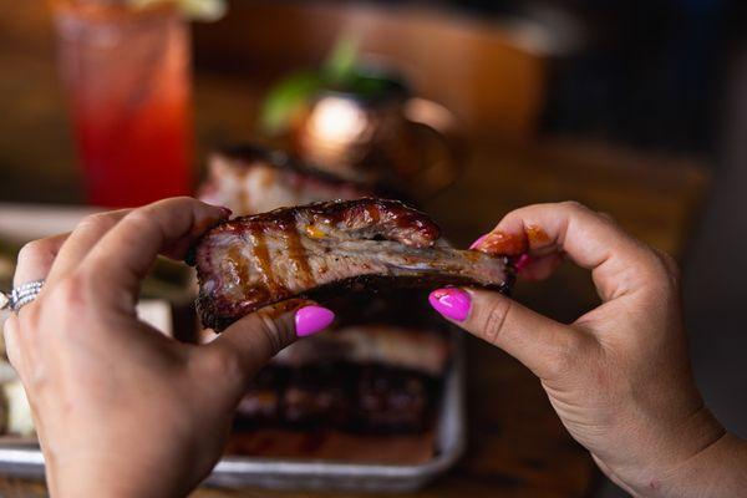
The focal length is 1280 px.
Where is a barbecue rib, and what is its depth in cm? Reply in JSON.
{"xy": [330, 255], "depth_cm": 52.6}
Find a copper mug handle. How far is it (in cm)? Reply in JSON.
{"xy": [445, 142], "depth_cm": 100.9}
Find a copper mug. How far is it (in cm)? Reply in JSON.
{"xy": [381, 138], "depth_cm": 90.8}
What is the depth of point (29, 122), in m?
1.092
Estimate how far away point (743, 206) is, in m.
1.053
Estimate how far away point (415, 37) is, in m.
1.228
